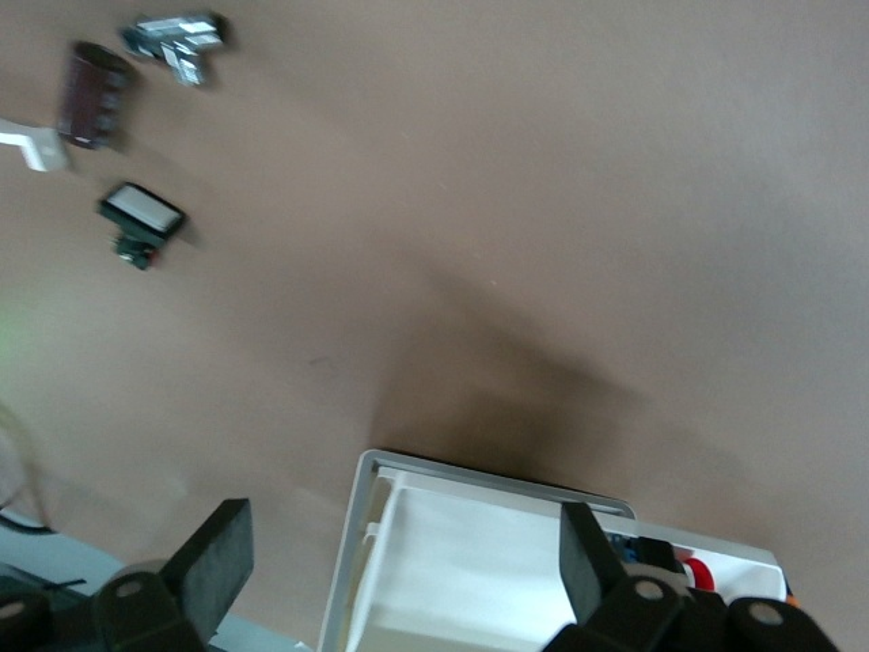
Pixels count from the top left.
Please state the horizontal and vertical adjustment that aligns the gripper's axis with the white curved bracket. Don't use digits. Left by twenty-seven centimetres, up by eighteen centimetres.
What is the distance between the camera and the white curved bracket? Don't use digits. Thirty-six centimetres.
